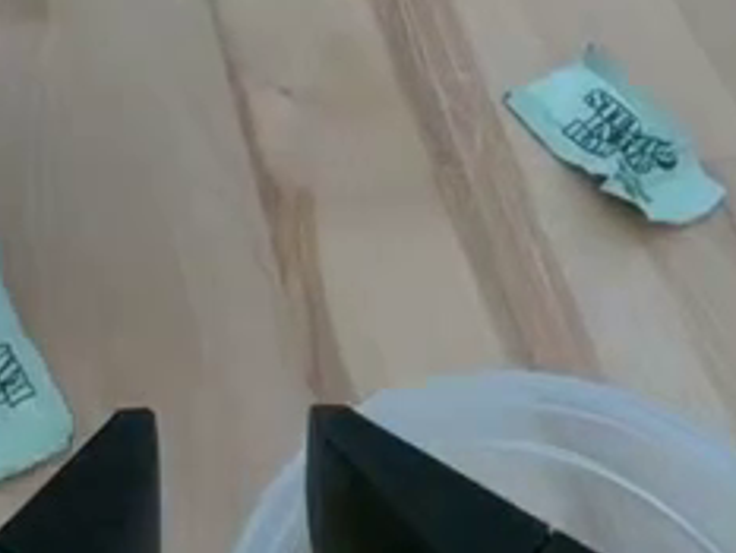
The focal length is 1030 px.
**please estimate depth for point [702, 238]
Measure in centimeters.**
28.0 centimeters

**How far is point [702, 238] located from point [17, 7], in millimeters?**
192 millimeters

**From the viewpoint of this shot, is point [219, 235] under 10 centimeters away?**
no

